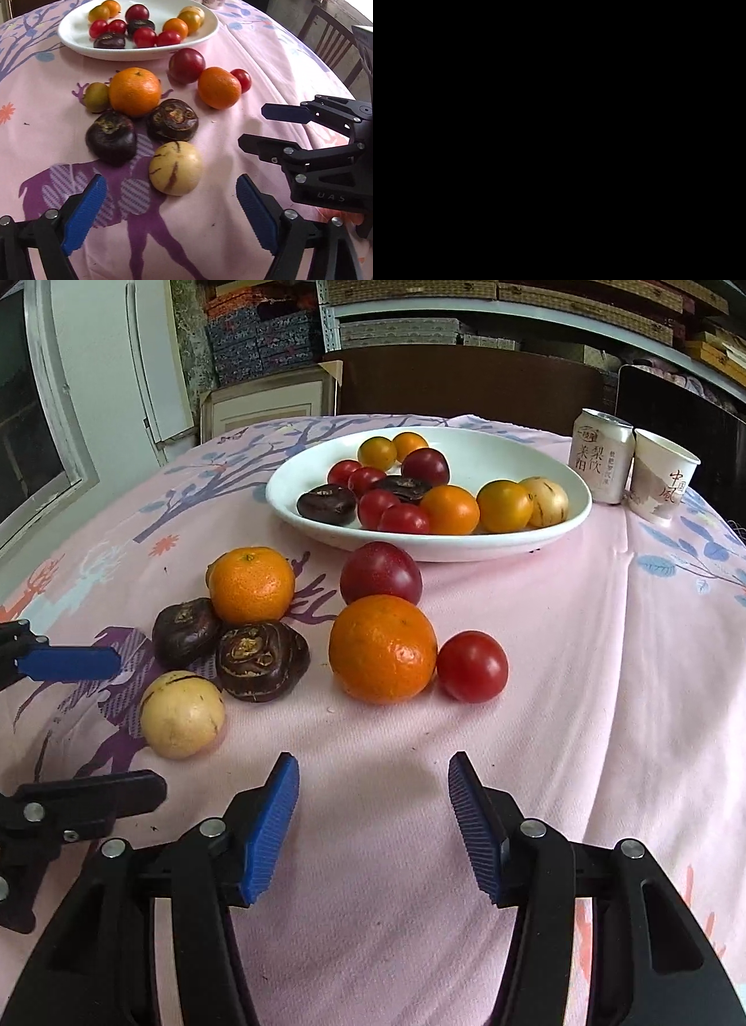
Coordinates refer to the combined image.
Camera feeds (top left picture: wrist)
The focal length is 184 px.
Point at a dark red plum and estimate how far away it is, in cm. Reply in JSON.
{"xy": [186, 65], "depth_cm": 17.6}
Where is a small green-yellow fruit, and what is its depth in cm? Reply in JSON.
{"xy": [95, 97], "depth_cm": 15.4}
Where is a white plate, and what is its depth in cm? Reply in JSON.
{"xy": [78, 35], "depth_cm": 23.5}
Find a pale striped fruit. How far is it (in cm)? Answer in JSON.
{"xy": [175, 167], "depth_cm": 11.7}
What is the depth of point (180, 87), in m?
0.200
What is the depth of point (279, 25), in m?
0.352
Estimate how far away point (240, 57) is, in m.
0.251
